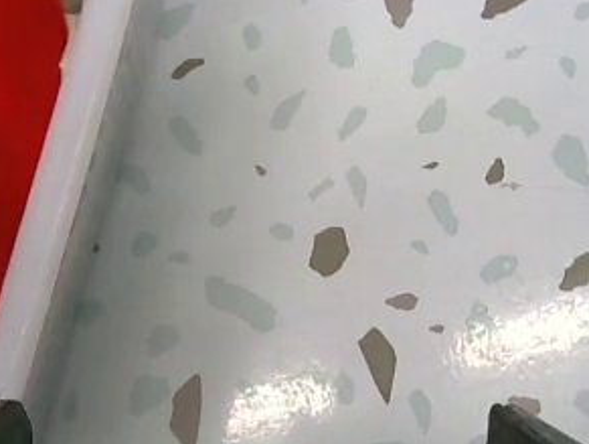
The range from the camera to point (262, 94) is 31.6 cm.
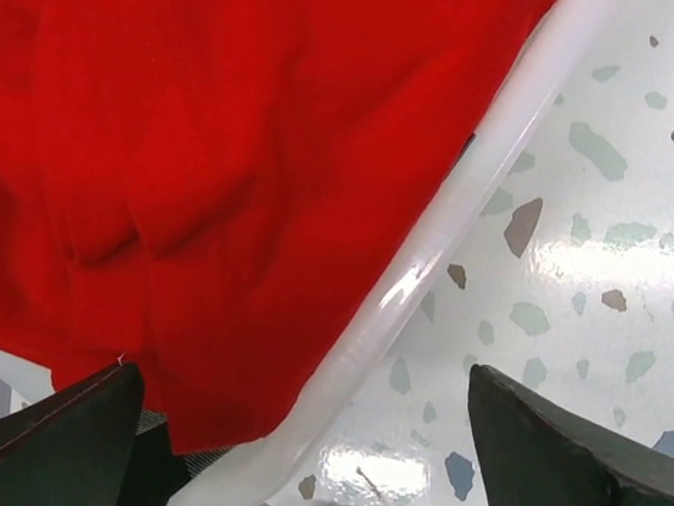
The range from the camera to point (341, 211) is 14.8 cm.
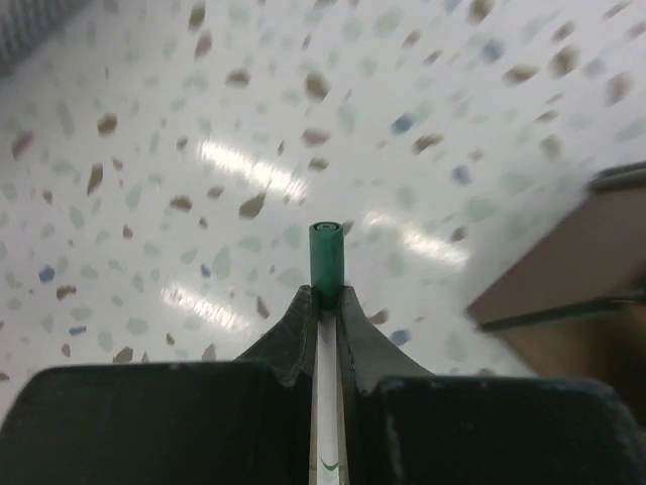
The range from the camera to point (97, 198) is 32.3 cm.
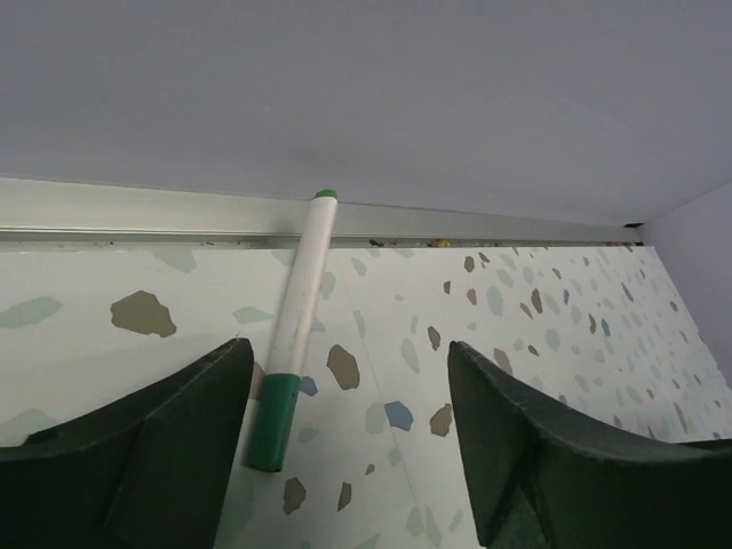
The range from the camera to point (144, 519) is 7.7 cm.
